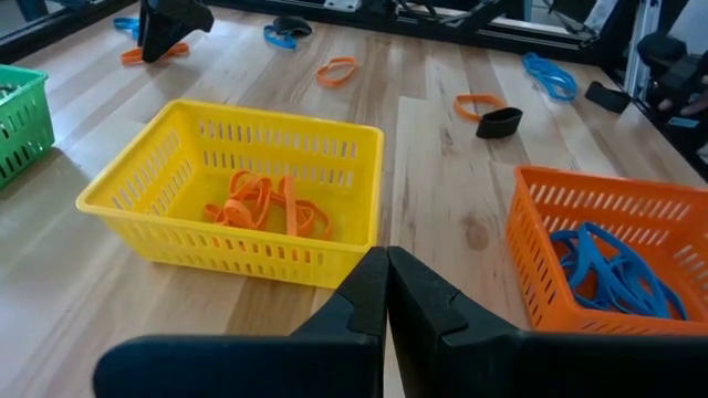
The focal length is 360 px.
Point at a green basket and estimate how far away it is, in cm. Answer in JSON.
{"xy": [25, 122], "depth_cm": 25.3}
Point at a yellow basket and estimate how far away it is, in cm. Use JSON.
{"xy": [205, 139], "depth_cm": 26.5}
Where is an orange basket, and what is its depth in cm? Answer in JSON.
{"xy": [653, 213], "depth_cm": 25.5}
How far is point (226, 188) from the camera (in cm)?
27.1
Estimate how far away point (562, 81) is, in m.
0.478
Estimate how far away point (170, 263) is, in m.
0.218
